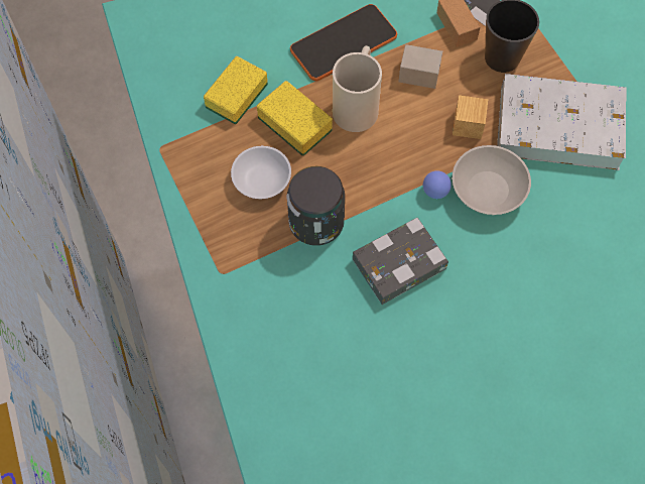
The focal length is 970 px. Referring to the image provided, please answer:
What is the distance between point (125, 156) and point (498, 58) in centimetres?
129.3

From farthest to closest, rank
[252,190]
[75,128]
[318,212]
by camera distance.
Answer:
[75,128] → [252,190] → [318,212]

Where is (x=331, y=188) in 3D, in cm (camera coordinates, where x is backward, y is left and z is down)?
(-128.0, -1.1, -7.1)

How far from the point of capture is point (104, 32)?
2644mm

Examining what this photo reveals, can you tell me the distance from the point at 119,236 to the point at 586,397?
1.422 metres

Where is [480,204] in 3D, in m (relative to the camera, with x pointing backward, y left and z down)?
(-1.377, -0.225, -0.054)

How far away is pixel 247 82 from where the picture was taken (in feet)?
4.697

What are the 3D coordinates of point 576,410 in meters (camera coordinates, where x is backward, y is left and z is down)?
(-1.255, -0.330, 0.219)

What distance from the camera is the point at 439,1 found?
1.492m

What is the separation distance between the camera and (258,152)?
4.588 ft

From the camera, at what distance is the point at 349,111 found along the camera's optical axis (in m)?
1.384

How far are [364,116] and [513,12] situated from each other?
27.7 centimetres

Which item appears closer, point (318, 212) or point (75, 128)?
point (318, 212)

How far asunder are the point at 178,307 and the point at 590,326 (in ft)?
4.023

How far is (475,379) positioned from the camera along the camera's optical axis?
127.3cm

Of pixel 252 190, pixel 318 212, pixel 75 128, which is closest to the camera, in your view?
pixel 318 212

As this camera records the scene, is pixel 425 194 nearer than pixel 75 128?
Yes

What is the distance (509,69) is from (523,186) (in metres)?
0.207

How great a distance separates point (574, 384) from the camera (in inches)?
49.99

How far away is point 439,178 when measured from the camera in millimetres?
1353

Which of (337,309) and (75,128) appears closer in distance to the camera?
(337,309)

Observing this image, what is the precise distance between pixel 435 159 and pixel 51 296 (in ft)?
1.970

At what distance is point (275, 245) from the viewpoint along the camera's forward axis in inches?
53.35
